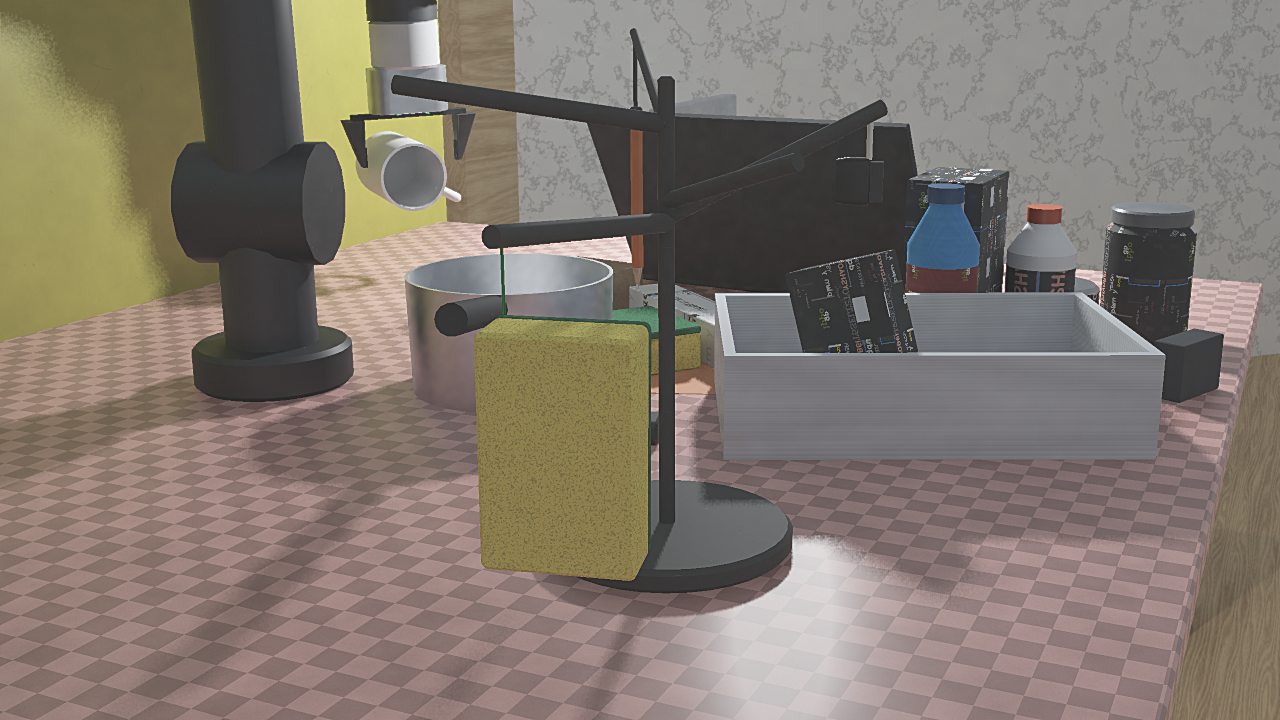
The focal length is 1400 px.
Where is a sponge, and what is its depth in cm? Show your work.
Pixel: (564, 445)
Endpoints: (562, 318), (562, 574)
Apparent size = 574 − 318 = 256 px
Actual size ≈ 11.8 cm
Distance = focal length × actual size / apparent size = 1400 × 11.8 / 256 = 64.5 cm
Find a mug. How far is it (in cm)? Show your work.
Pixel: (404, 172)
Endpoints: (367, 154), (459, 200)
Apparent size = √((459 − 367)² + (200 − 154)²) = 103 px
Actual size ≈ 11.0 cm
Distance = focal length × actual size / apparent size = 1400 × 11.0 / 103 = 149.5 cm
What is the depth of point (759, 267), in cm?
148.3
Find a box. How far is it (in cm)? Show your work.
Pixel: (1190, 363)
Endpoints: (1187, 331), (1197, 395)
Apparent size = √((1197 − 1187)² + (395 − 331)²) = 65 px
Actual size ≈ 5.2 cm
Distance = focal length × actual size / apparent size = 1400 × 5.2 / 65 = 112.0 cm
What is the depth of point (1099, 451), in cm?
97.3
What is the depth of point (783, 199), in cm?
140.0
